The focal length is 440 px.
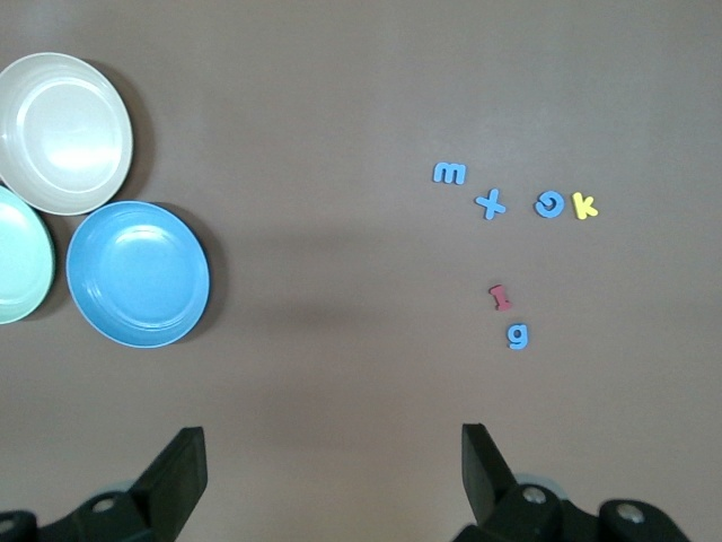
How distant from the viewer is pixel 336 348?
0.594 meters

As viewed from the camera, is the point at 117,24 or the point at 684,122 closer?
the point at 684,122

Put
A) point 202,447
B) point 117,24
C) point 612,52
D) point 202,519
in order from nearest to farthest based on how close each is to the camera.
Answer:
1. point 202,447
2. point 612,52
3. point 117,24
4. point 202,519

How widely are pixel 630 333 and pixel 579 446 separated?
0.552 ft

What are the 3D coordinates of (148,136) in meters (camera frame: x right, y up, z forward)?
(-0.281, 0.178, 0.565)

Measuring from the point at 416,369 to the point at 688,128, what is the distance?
437 millimetres

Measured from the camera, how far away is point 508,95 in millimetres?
516

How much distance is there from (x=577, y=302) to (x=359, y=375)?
0.981 ft

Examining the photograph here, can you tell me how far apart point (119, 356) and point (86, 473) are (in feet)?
0.682

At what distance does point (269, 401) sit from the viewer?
61.7 cm

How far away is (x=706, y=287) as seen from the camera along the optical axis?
53.4cm

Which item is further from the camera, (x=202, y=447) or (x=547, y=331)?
(x=547, y=331)

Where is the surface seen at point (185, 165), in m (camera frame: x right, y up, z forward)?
(-0.232, 0.140, 0.568)

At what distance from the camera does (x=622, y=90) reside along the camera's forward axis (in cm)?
50.3

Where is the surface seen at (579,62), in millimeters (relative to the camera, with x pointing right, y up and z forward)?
(251, 244, 502)

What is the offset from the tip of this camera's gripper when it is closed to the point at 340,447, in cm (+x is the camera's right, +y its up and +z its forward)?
(-2.3, -18.9, 45.6)

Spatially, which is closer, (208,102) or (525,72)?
(525,72)

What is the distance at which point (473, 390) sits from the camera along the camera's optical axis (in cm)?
58.6

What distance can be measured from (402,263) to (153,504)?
468 millimetres

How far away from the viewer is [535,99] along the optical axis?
0.514 meters

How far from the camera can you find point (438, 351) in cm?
58.1

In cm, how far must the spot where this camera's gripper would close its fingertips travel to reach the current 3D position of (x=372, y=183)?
42.2

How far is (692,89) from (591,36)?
0.428 feet

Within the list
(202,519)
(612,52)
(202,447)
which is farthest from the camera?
(202,519)

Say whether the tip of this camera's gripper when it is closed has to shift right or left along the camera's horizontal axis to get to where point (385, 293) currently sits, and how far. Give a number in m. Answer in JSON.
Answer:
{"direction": "right", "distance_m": 0.039}

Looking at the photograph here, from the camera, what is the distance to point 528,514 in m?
0.097

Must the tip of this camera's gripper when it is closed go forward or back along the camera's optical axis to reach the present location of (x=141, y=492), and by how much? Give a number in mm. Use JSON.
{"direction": "back", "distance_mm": 51}
